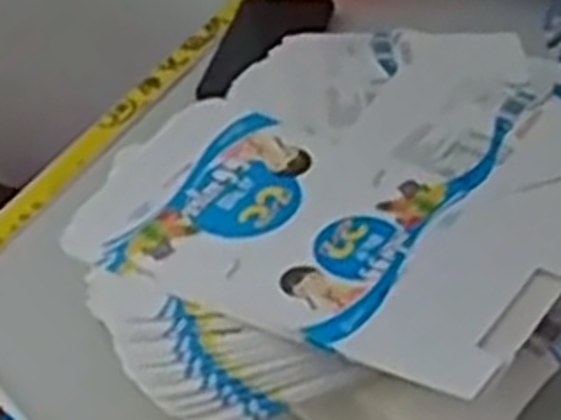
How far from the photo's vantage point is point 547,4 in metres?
1.058

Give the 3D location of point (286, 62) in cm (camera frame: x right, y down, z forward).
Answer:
(0.4, -9.7, 84.3)

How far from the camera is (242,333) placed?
676 mm

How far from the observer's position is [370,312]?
66.0 centimetres

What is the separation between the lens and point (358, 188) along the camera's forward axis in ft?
2.433

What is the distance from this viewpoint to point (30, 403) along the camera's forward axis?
0.706m

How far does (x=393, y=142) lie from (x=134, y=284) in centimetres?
18.2

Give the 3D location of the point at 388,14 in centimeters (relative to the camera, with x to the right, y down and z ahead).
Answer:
(9.3, -16.8, 110.8)

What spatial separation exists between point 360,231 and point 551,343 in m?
0.118

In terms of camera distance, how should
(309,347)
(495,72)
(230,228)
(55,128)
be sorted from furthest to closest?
(55,128) > (495,72) > (230,228) > (309,347)

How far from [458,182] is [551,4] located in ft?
1.205

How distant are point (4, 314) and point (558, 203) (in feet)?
1.063

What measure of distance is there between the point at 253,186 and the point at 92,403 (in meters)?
0.153

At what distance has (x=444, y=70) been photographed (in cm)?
82.5

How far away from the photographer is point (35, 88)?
1316 mm

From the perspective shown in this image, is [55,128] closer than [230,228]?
No

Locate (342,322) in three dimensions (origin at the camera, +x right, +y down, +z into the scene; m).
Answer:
(0.032, 0.057, 0.658)

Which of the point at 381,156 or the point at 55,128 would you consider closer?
the point at 381,156

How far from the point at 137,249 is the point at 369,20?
457 millimetres

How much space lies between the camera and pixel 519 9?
3.523ft

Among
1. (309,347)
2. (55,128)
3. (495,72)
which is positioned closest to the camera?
(309,347)

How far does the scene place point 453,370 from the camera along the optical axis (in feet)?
2.078
